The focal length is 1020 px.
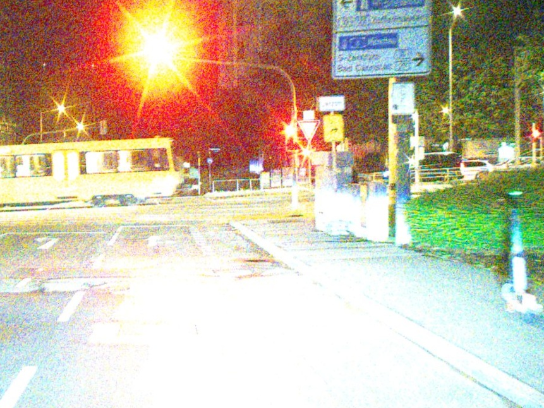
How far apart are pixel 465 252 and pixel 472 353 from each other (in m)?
8.54

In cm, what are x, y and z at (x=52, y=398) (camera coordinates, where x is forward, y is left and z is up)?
(703, 152, -129)

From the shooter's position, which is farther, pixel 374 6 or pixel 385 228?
pixel 385 228

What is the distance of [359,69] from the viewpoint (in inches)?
798

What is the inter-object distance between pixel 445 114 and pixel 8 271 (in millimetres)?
66027

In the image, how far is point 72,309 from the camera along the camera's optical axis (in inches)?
478

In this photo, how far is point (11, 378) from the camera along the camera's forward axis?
778 cm

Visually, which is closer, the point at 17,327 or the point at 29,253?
the point at 17,327

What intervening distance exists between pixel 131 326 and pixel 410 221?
964cm

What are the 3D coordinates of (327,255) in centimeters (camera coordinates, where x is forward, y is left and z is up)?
(1812, -97, -86)

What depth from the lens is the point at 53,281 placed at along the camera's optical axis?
1524 cm

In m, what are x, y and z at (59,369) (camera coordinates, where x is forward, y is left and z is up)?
(8.05, 1.69, -1.26)

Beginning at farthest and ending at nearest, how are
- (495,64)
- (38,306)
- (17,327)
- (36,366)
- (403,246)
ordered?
(495,64)
(403,246)
(38,306)
(17,327)
(36,366)

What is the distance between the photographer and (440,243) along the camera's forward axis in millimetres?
18280

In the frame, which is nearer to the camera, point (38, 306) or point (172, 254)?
point (38, 306)

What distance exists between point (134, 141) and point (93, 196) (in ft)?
11.9

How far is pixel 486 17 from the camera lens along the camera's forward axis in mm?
78751

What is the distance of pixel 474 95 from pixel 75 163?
35549 millimetres

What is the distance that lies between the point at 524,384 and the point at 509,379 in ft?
0.55

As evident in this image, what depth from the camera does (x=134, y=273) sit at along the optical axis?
1647cm

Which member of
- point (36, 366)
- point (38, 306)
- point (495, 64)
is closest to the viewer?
point (36, 366)

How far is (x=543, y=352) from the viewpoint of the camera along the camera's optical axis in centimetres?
858

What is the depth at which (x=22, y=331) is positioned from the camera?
10232mm
